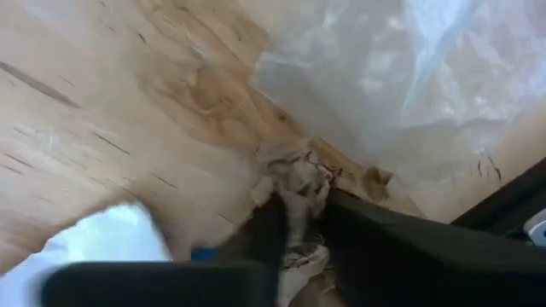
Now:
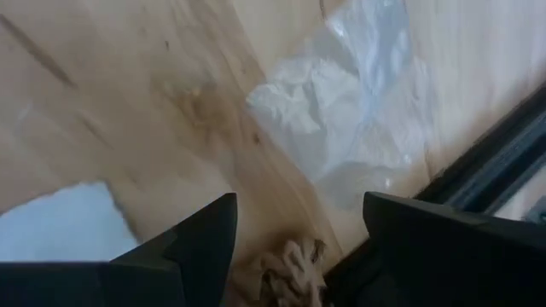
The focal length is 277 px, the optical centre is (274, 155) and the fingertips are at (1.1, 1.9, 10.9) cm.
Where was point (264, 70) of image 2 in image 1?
[266, 29]
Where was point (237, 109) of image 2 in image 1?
[246, 88]
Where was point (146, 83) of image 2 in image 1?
[134, 83]
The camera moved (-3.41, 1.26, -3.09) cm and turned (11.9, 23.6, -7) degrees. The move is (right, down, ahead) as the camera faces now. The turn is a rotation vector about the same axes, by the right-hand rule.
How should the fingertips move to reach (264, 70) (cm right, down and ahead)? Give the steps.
Same point in image 1: (266, 29)
Lens distortion: small
Corrected for the turn = (266, 29) rotated by (-11.9, -23.6, 7) degrees = (161, 79)
Disparity in x = 161 - 264 = -103 px
Pixels from centre = 161 - 274 = -113 px
Depth = (focal length * move right - pixels from centre * move ahead) / disparity = (277 * (-3.41) - (-113) * (-3.09)) / (-103) = (-944.57 - 349.17) / (-103) = -1293.74 / (-103) = 12.6 cm
Right of the camera = (x - centre x) * depth / focal length = (264 - 274) * 12.6 / 277 = -0.5 cm
Down from the camera = (y - centre y) * depth / focal length = (70 - 155) * 12.6 / 277 = -3.9 cm
Offset = (right, down, depth) - fingertips = (-0.5, -3.9, 12.6) - (1.1, 1.9, 10.9) = (-1.6, -5.8, 1.7) cm
Would the fingertips close on that exact spot? no
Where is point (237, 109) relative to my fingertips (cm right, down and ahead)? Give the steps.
Same point in image 1: (246, 88)
Lens distortion: small
Corrected for the turn = (246, 88) rotated by (-11.9, -23.6, 7) degrees = (127, 132)
Disparity in x = 127 - 237 = -110 px
Pixels from centre = 127 - 274 = -147 px
Depth = (focal length * move right - pixels from centre * move ahead) / disparity = (277 * (-3.41) - (-147) * (-3.09)) / (-110) = (-944.57 - 454.23) / (-110) = -1398.8 / (-110) = 12.7 cm
Right of the camera = (x - centre x) * depth / focal length = (237 - 274) * 12.7 / 277 = -1.7 cm
Down from the camera = (y - centre y) * depth / focal length = (109 - 155) * 12.7 / 277 = -2.1 cm
Offset = (right, down, depth) - fingertips = (-1.7, -2.1, 12.7) - (1.1, 1.9, 10.9) = (-2.8, -4.0, 1.8) cm
Would the fingertips close on that exact spot? no
